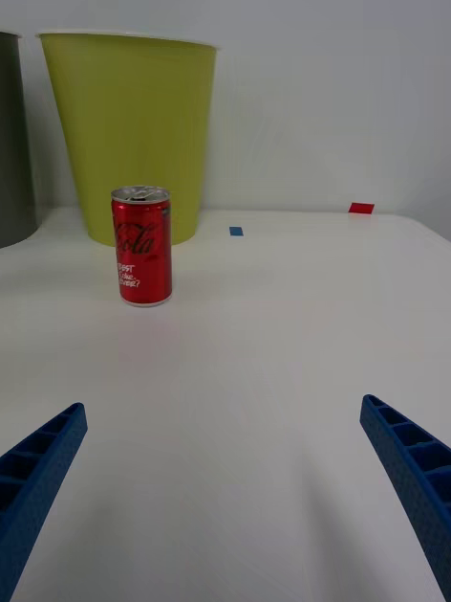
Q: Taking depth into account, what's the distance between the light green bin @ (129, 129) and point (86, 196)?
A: about 11.0 cm
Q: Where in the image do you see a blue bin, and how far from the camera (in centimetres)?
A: no blue bin in this image
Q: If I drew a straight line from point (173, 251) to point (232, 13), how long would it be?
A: about 33.2 cm
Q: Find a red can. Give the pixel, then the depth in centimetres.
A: (142, 244), 32.7 cm
